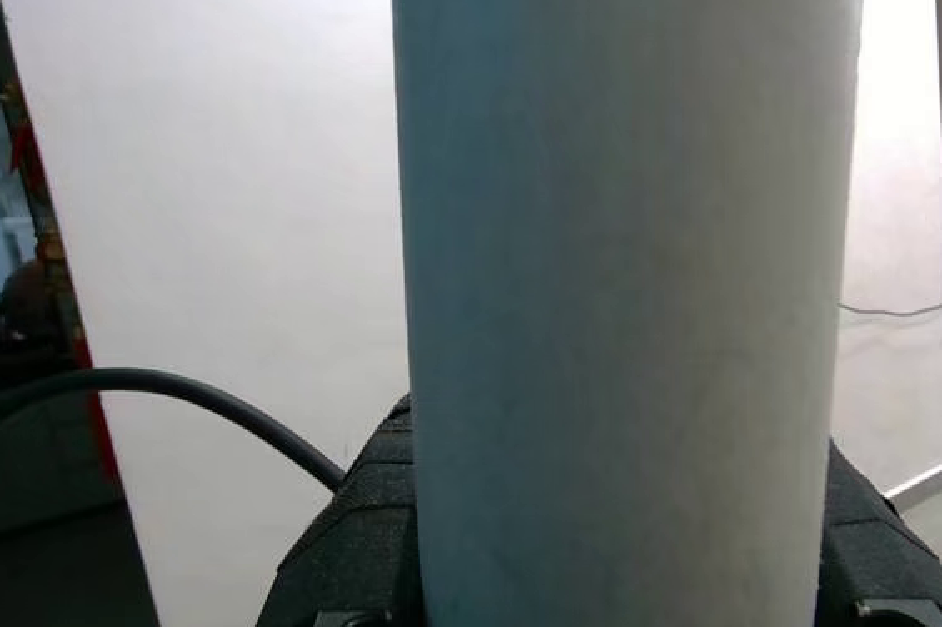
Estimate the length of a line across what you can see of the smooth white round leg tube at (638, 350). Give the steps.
True span ≈ 3.8 cm
Endpoints: (410, 350), (832, 350)
Span in pixels = 832 − 410 = 422 px
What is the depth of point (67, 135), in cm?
78.4
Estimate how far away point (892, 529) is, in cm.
6.7
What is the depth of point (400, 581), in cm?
6.2
